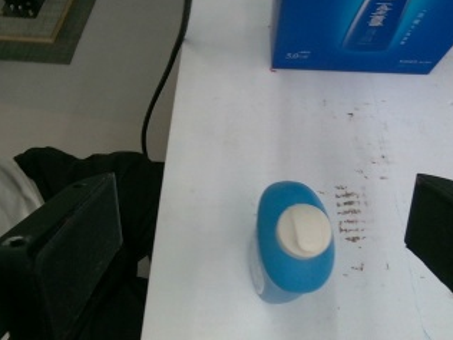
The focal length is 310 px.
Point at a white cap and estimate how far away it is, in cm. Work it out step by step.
Pixel: (304, 233)
Edge pixels: (277, 230), (331, 230)
Apparent span = 331 - 277 = 54 px
True span ≈ 3.2 cm
Depth = focal length * true span / apparent span = 310 * 3.2 / 54 = 18.4 cm
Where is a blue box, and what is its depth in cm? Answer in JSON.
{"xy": [346, 33], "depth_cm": 41.5}
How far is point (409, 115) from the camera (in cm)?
44.8
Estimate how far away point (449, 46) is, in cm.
42.6
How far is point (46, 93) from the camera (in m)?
1.30
